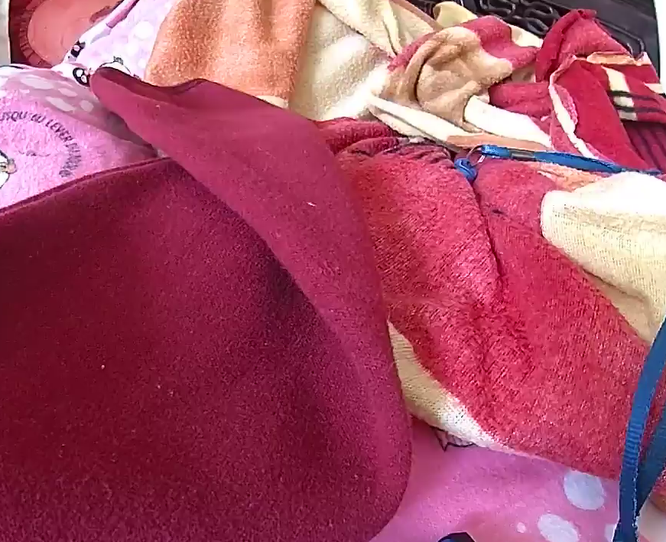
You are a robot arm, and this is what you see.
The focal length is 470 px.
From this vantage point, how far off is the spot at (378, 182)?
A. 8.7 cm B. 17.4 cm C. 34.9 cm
B
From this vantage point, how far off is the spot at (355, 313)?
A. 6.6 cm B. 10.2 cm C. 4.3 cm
B
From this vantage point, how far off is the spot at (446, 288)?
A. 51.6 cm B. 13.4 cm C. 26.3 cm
B
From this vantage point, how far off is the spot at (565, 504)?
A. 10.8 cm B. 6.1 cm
A
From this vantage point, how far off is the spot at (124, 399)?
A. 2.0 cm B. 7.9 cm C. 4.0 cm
B
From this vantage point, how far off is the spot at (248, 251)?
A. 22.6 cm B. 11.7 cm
B
